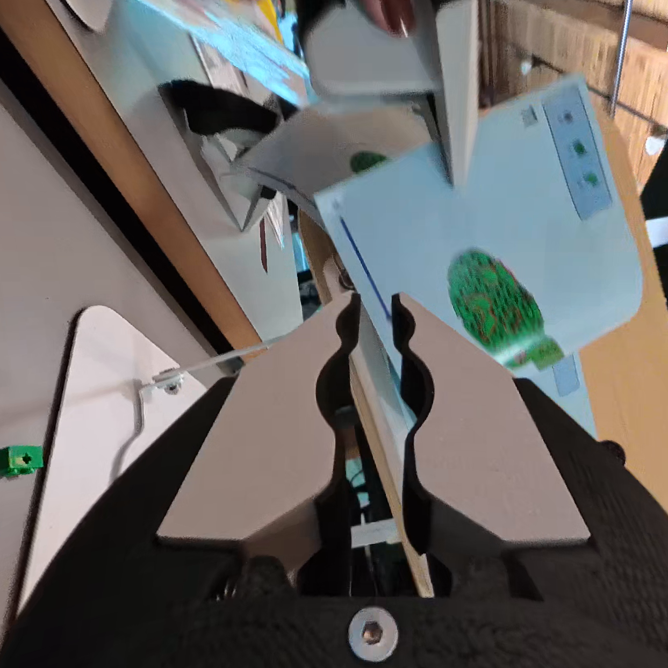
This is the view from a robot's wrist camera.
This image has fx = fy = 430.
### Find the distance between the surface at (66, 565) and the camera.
Approx. 2.6 inches.

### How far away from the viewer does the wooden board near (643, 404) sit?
Approx. 11.2 inches.

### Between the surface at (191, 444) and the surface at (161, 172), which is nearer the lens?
The surface at (191, 444).

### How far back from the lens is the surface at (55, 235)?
Approx. 11.2 inches.

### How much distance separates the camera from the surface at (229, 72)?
Approx. 29.4 inches.

